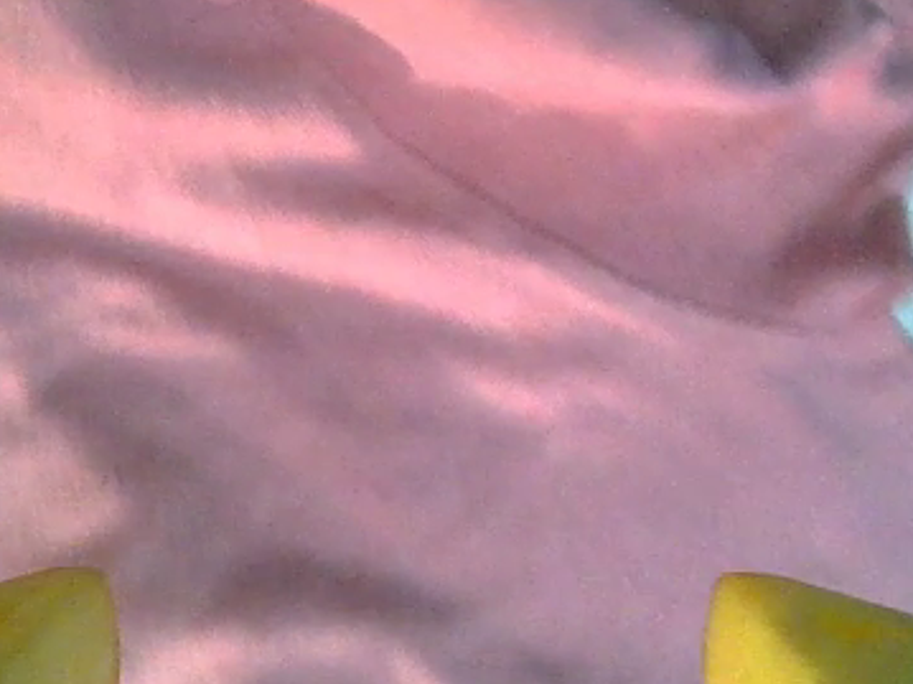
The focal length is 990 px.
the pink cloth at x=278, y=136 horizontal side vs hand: left
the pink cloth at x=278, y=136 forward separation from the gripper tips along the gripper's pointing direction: 8 cm
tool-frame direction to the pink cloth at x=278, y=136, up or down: up
